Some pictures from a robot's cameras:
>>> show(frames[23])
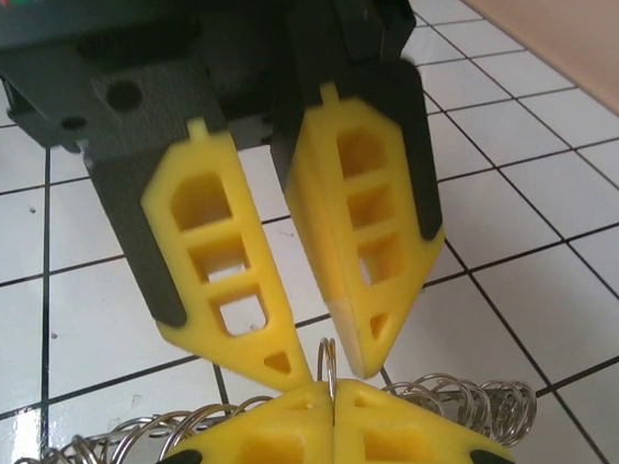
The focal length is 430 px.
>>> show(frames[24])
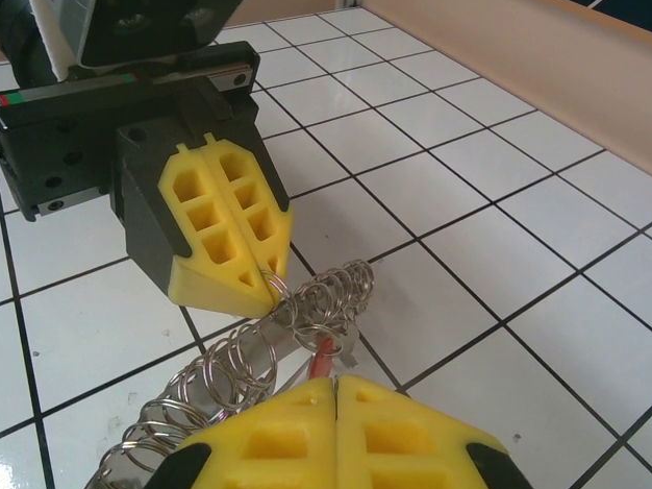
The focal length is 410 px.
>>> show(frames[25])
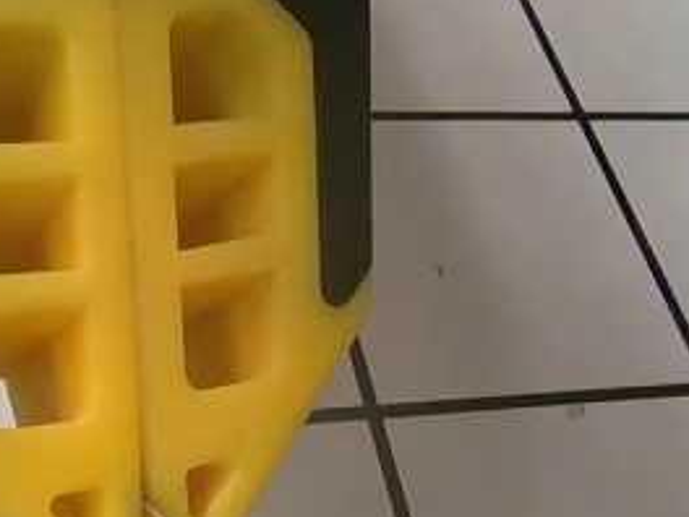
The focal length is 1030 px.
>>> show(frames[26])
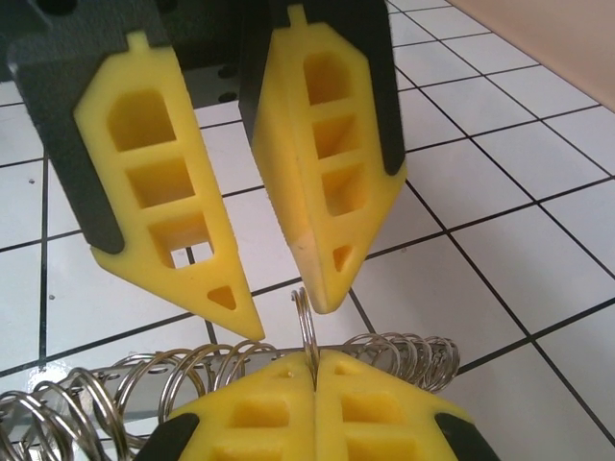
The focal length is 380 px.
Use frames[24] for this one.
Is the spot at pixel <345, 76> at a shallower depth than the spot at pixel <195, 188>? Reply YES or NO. NO.
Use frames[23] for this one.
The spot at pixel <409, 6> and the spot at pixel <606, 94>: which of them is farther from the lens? The spot at pixel <606, 94>.
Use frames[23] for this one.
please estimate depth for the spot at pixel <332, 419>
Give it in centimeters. 7.2 centimetres.
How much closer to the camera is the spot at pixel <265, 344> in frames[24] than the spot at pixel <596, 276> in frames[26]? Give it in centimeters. 14.5 centimetres.
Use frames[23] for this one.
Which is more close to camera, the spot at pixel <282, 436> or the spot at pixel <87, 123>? The spot at pixel <282, 436>.
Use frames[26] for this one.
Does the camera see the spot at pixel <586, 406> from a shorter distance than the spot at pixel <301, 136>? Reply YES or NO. NO.
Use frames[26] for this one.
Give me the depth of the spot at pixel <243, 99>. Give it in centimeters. 11.8 centimetres.
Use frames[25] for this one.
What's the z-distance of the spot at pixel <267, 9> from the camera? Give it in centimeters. 9.4 centimetres.
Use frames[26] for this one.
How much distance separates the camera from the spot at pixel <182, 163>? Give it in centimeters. 7.6 centimetres.
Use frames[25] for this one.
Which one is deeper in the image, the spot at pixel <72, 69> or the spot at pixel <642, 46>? The spot at pixel <642, 46>.
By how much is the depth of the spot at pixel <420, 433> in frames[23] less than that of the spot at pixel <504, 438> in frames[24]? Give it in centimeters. 18.5 centimetres.
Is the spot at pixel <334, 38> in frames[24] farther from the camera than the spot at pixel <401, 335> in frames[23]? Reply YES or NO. YES.
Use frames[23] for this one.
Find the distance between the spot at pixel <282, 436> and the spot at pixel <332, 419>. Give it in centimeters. 0.9 centimetres.
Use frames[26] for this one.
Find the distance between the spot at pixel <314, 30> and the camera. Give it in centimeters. 7.8 centimetres.
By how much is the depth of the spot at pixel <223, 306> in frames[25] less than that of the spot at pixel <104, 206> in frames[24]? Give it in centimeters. 26.5 centimetres.
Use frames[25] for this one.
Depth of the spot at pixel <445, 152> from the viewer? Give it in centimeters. 32.6 centimetres.
